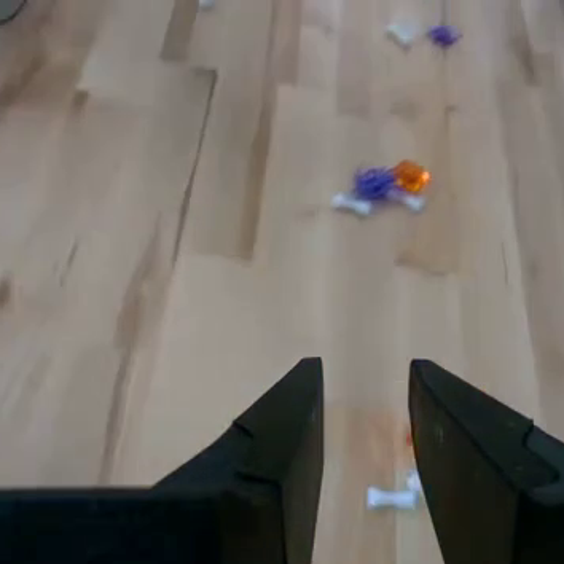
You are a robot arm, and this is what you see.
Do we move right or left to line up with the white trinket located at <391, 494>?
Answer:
Right
